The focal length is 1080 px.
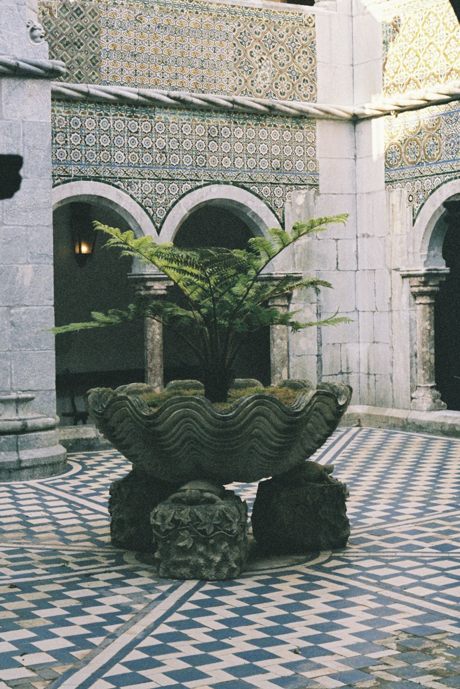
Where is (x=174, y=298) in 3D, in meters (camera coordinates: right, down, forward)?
(-0.78, -0.65, 15.19)

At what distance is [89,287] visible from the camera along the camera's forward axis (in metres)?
14.2

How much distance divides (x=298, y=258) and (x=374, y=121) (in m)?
1.71

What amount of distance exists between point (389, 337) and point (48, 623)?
728cm

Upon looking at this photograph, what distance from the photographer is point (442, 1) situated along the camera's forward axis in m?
10.6

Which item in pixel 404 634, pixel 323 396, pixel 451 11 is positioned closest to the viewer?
pixel 404 634

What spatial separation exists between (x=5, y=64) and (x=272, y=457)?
14.4 feet

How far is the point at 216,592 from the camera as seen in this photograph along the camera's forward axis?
5488mm

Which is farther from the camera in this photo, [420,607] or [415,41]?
[415,41]

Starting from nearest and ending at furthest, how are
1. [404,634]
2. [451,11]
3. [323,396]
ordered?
1. [404,634]
2. [323,396]
3. [451,11]

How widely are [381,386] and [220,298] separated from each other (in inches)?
229

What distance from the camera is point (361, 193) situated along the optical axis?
12016mm

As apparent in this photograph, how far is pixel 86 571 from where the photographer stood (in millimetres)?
5934

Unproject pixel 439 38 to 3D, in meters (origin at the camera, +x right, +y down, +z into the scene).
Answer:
(2.09, -3.06, 10.83)

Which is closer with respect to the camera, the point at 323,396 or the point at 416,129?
the point at 323,396

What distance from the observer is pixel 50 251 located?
8859 millimetres

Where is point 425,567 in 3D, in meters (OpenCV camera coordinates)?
(1.08, 1.23, 5.98)

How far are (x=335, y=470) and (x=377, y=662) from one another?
497 centimetres

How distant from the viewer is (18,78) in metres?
8.72

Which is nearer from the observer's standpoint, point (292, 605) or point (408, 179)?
point (292, 605)

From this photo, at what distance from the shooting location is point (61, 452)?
9.28 metres

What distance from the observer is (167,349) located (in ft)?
49.2

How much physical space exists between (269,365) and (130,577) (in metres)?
7.92
